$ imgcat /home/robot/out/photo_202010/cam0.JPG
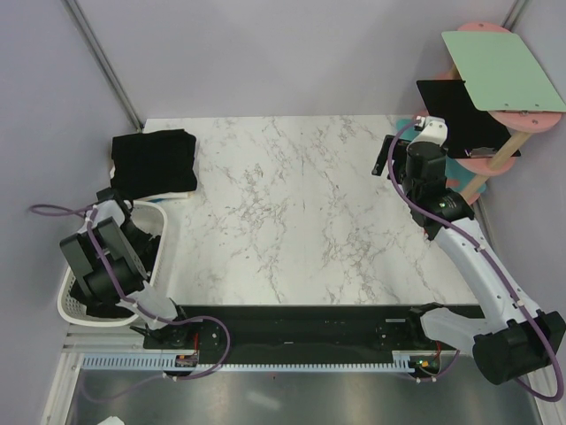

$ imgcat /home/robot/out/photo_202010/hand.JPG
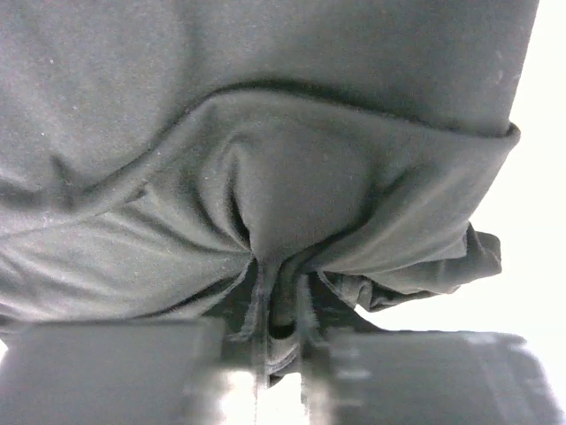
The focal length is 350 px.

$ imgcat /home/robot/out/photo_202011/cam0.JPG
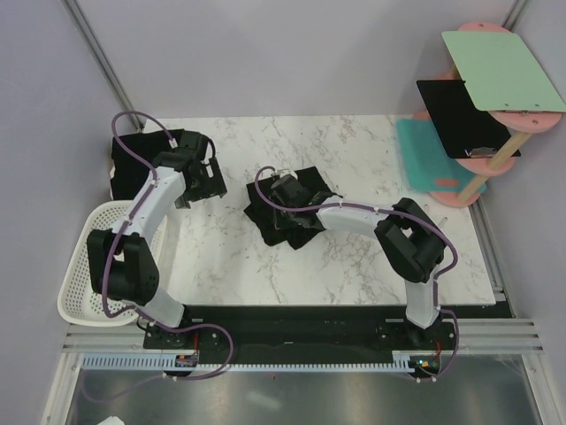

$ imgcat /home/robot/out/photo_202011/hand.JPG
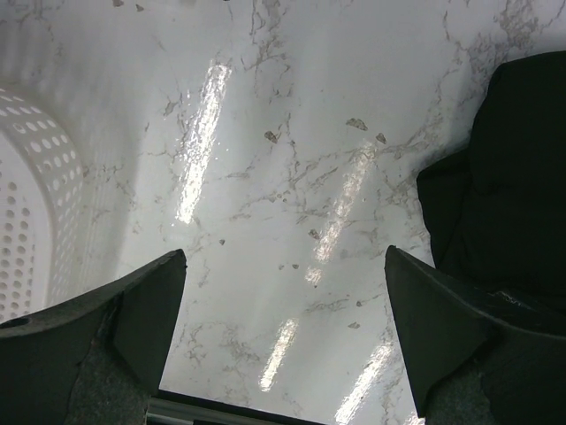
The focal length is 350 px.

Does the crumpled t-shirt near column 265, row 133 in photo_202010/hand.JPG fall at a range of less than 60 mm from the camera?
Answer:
No.
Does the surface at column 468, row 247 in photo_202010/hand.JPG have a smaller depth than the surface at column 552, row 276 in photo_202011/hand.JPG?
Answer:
Yes.
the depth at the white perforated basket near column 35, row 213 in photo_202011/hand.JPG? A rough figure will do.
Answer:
173 mm.
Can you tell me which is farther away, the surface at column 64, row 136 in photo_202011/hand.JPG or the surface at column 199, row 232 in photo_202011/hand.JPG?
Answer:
The surface at column 199, row 232 in photo_202011/hand.JPG.
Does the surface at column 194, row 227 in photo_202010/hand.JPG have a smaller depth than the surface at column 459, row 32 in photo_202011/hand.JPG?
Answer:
Yes.
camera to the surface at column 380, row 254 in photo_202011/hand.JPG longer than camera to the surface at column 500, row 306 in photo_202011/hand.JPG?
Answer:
Yes.
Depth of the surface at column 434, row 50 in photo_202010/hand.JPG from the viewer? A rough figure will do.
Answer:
92 mm.
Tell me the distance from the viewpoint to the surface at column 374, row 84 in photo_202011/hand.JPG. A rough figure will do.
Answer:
235 mm.
